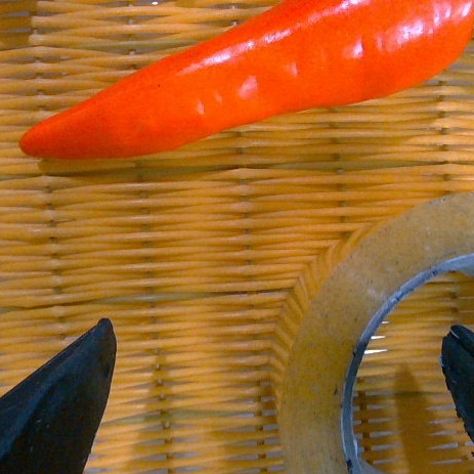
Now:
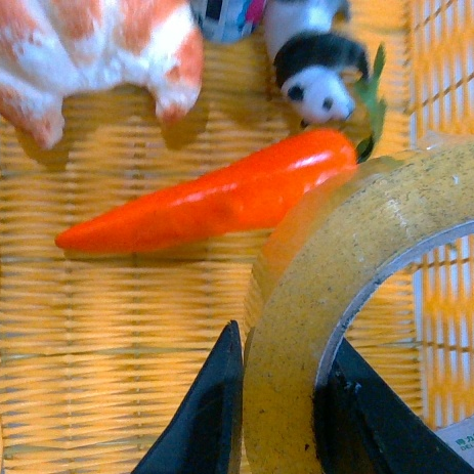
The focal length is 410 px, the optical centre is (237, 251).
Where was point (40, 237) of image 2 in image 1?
[3, 144]
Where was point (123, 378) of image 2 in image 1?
[135, 335]
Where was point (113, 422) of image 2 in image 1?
[128, 393]
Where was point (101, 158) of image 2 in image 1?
[81, 24]
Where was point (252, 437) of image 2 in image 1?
moved
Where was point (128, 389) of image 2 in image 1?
[143, 350]
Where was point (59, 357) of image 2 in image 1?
[45, 310]
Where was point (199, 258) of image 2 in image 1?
[230, 164]
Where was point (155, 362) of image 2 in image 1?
[176, 313]
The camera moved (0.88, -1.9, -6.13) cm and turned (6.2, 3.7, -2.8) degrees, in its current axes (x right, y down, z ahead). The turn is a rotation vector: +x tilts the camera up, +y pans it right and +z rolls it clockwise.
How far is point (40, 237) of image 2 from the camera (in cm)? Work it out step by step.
Same point in image 1: (3, 144)
Lens distortion: small
With the camera's turn undone = (3, 144) rotated by (-6.2, -3.7, 2.8) degrees = (-23, 175)
Disparity in x = -23 - 40 = -63 px
Pixels from centre = -23 - 237 = -260 px
Depth = (focal length * move right - pixels from centre * move ahead) / disparity = (410 * 0.88 - (-260) * (-6.13)) / (-63) = (360.8 - 1593.8) / (-63) = -1233 / (-63) = 19.6 cm
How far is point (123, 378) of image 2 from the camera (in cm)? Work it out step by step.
Same point in image 1: (135, 335)
Lens distortion: small
With the camera's turn undone = (135, 335) rotated by (-6.2, -3.7, 2.8) degrees = (98, 378)
Disparity in x = 98 - 123 = -25 px
Pixels from centre = 98 - 237 = -139 px
Depth = (focal length * move right - pixels from centre * move ahead) / disparity = (410 * 0.88 - (-139) * (-6.13)) / (-25) = (360.8 - 852.07) / (-25) = -491.27 / (-25) = 19.7 cm
